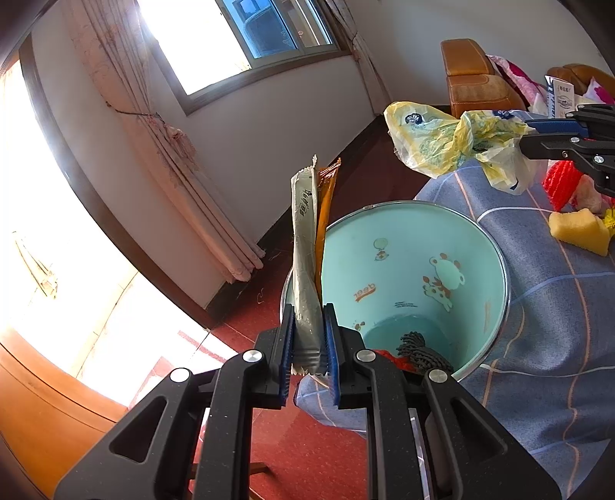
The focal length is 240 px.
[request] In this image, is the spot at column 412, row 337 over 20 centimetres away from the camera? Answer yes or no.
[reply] yes
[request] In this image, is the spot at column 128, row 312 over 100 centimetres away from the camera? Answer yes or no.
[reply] yes
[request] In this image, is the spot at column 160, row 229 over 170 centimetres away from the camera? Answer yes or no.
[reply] no
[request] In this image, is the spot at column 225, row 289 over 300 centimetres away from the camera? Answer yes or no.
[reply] no
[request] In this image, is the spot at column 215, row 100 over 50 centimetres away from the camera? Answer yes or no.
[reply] yes
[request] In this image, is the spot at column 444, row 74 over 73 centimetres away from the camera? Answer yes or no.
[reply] yes
